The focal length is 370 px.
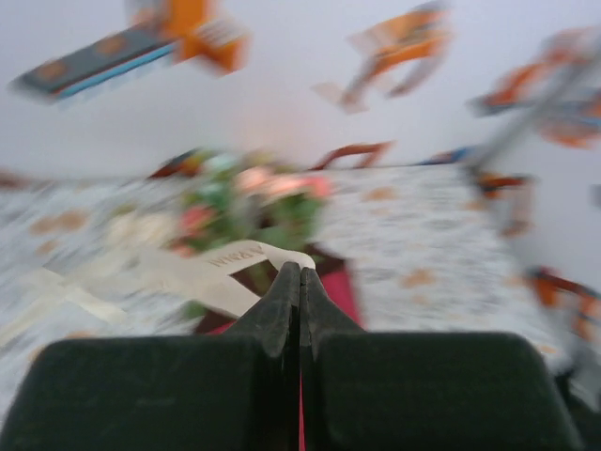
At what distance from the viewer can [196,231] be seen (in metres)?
0.607

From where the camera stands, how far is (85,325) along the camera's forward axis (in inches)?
20.89

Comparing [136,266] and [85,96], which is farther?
[136,266]

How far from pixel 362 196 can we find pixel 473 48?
1.127 ft

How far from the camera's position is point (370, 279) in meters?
0.713

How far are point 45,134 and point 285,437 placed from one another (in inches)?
24.87

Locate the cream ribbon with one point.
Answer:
(246, 256)

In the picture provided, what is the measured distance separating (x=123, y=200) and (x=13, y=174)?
172 millimetres

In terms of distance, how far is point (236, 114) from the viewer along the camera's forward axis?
61.6 cm

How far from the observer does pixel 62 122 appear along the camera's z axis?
0.538 meters

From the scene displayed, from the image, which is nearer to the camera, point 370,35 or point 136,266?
point 370,35

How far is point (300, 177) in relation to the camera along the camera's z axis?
0.793 meters

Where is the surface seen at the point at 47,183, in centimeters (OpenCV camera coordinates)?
(-42.4, -7.2, 62.0)

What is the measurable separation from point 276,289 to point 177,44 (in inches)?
18.77

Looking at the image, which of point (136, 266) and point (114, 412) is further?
point (136, 266)

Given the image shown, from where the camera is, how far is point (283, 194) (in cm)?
64.6

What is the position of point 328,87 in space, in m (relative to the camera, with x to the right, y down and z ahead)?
(0.053, -0.233, 0.618)

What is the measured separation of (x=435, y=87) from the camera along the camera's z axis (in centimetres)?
68.6
